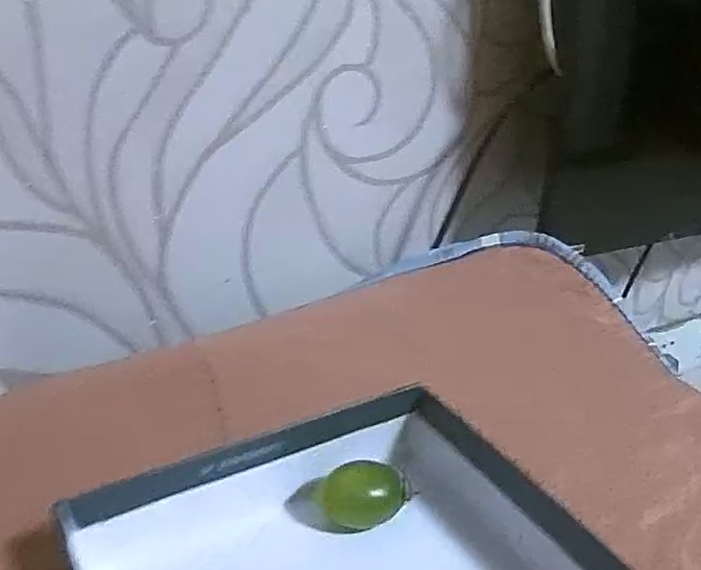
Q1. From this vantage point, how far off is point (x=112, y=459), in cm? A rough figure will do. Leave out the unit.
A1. 36

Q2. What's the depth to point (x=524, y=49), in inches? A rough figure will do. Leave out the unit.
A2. 25

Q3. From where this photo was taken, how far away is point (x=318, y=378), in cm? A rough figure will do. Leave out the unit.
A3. 43

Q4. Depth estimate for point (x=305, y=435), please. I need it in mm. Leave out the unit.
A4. 327

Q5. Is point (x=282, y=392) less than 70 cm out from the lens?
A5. yes

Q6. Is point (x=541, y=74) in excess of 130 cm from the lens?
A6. no

